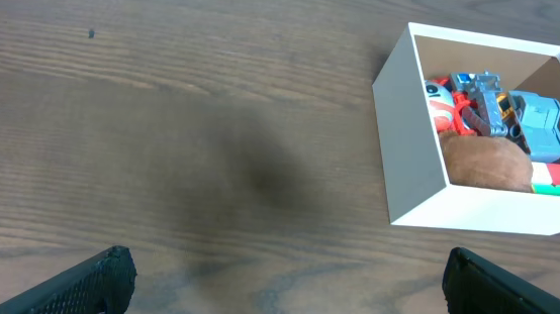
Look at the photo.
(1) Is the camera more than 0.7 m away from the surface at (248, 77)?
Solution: No
